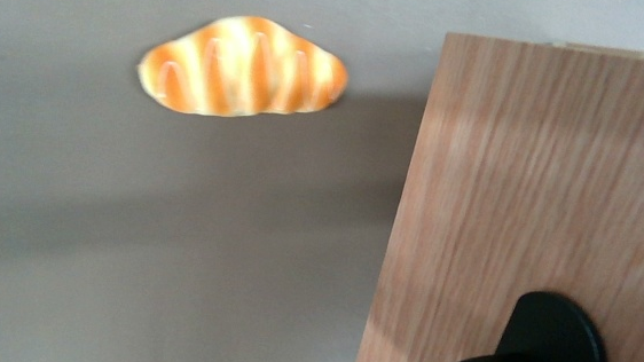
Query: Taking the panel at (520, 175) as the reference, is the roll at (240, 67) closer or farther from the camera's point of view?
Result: Farther
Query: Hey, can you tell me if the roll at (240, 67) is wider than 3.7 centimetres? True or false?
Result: True
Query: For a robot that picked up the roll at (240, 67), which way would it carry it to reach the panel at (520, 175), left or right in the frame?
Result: Right
